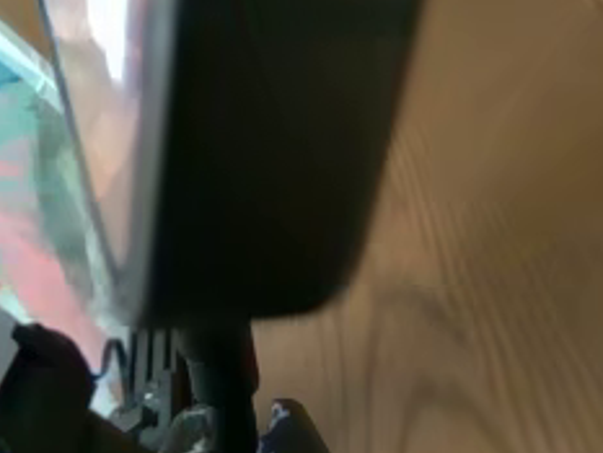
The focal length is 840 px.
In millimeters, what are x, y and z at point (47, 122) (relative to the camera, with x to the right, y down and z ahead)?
(-312, -127, 1000)

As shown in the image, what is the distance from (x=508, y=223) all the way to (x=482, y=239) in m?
0.018

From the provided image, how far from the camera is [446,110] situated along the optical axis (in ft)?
2.089

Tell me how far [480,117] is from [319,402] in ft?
0.753

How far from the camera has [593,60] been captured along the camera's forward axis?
554mm

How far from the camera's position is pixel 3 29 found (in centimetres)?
91.8

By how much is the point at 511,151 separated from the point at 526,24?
137mm

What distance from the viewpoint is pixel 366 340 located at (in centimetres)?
53.2

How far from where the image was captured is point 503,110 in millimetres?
586

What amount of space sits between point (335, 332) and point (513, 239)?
13.2 cm

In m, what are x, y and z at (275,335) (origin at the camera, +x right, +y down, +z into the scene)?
(-0.020, 0.076, 0.603)

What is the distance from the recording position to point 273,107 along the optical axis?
0.181 ft

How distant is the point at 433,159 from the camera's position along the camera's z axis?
610mm

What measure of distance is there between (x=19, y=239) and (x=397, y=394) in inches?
28.99

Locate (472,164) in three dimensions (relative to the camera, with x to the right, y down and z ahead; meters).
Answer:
(0.112, -0.043, 0.573)

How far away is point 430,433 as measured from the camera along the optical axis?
1.471 ft

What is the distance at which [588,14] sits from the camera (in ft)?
1.928

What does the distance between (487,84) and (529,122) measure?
72mm
